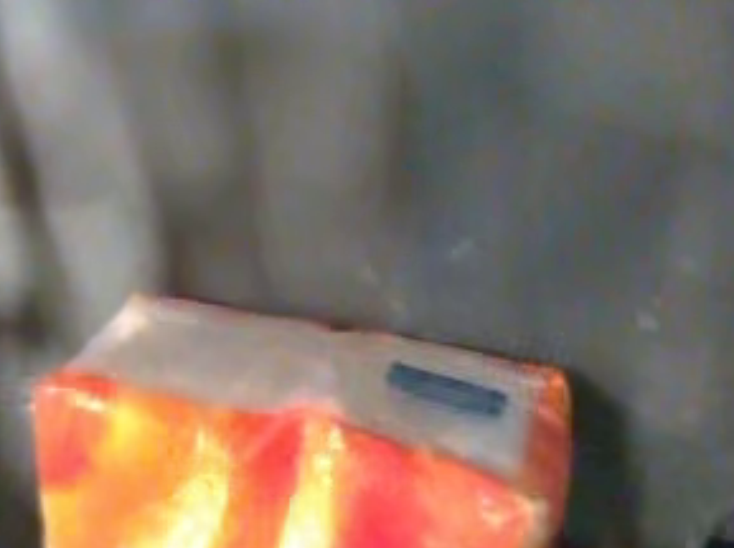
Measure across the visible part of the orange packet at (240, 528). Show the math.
True size ≈ 5.2 cm
Edge pixels: (44, 528), (557, 528)
Size in pixels = 557 - 44 = 513 px
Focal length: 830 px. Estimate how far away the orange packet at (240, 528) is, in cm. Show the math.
Distance from the camera = focal length × true size / size in pixels = 830 × 5.2 / 513 = 8.4 cm
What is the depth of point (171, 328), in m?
0.093
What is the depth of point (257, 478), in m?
0.079
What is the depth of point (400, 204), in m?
0.087
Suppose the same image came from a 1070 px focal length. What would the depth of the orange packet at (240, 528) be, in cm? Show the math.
Distance from the camera = focal length × true size / size in pixels = 1070 × 5.2 / 513 = 10.8 cm
